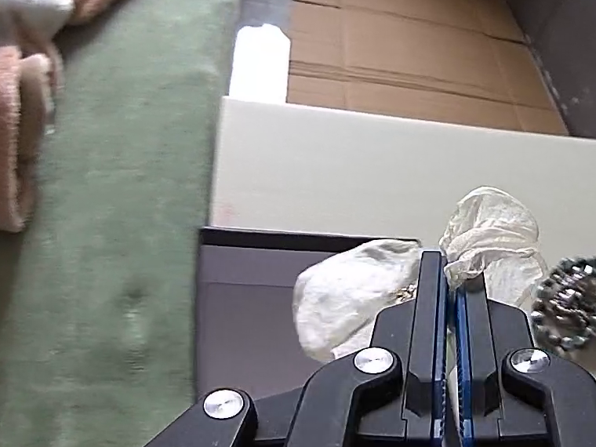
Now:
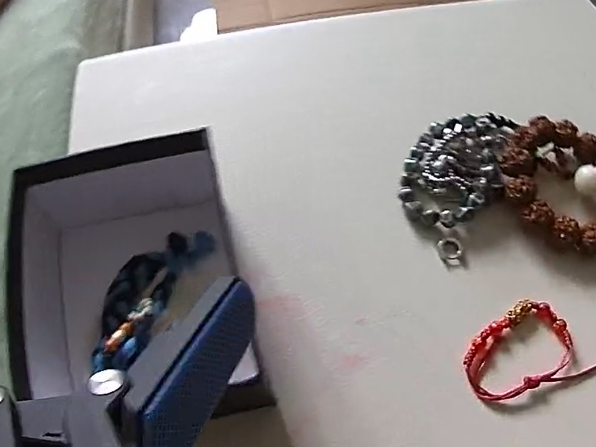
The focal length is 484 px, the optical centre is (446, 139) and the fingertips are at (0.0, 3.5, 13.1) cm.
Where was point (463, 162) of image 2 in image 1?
[586, 299]
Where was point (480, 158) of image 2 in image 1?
out of view
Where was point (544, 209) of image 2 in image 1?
out of view
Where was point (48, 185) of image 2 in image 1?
[226, 249]
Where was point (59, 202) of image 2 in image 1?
[224, 263]
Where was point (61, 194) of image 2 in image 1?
[229, 257]
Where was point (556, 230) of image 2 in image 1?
out of view
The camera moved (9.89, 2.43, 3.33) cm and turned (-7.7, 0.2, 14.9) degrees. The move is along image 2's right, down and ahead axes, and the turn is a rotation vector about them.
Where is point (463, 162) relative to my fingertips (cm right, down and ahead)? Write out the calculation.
Match in image 1: (586, 299)
Lens distortion: too large to triangulate
Depth ≈ 27.1 cm
Right of the camera = (x - centre x) · depth / focal length = (463 - 446) · 27.1 / 484 = 1.0 cm
Down from the camera = (y - centre y) · depth / focal length = (162 - 139) · 27.1 / 484 = 1.3 cm
Offset = (right, down, depth) - fingertips = (1.0, 1.3, 27.1) - (0.0, 3.5, 13.1) = (1.0, -2.2, 14.0) cm
Between the fingers? no
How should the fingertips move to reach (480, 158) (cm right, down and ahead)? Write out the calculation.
Match in image 1: out of view, so can't triangulate
Depth ≈ 27.4 cm
Right of the camera = (x - centre x) · depth / focal length = (480 - 446) · 27.4 / 484 = 1.9 cm
Down from the camera = (y - centre y) · depth / focal length = (158 - 139) · 27.4 / 484 = 1.1 cm
Offset = (right, down, depth) - fingertips = (1.9, 1.1, 27.4) - (0.0, 3.5, 13.1) = (1.9, -2.4, 14.3) cm
Between the fingers? no
